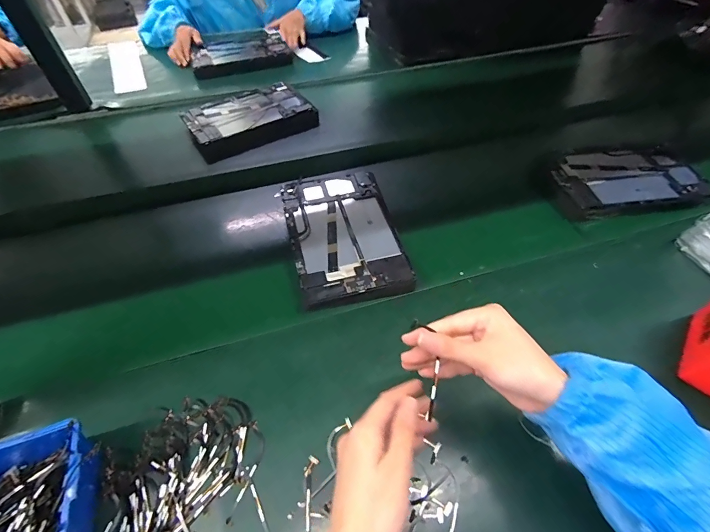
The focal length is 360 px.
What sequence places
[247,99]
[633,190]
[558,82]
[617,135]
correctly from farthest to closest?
[617,135], [558,82], [247,99], [633,190]

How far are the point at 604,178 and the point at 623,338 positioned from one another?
264 mm

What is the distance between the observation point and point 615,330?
54.1cm

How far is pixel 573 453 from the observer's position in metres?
0.27

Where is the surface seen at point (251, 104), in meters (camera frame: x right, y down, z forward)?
(-0.221, -0.346, 0.769)

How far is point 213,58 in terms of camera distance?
88.6 centimetres

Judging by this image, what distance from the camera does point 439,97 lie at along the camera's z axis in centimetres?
91.4

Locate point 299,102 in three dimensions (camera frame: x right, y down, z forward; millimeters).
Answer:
(-119, -353, 775)

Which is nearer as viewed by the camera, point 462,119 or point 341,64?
point 462,119

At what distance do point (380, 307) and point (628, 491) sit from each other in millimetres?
301

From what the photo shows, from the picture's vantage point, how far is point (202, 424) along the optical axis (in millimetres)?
384

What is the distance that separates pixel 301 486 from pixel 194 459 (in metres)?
0.11

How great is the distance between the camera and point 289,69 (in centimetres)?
91.8

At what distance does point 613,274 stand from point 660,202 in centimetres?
14.0

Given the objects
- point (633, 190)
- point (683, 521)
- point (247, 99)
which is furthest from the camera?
point (247, 99)

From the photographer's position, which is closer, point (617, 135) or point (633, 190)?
point (633, 190)

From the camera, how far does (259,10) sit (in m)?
1.04

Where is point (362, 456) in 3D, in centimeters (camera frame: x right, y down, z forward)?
(0.6, 13.6, 25.7)

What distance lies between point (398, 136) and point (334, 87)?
0.20 m

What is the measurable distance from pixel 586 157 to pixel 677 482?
1.860 ft

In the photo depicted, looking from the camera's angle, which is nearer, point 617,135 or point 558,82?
point 558,82

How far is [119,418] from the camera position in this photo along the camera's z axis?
1.284ft

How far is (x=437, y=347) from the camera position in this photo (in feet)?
0.97
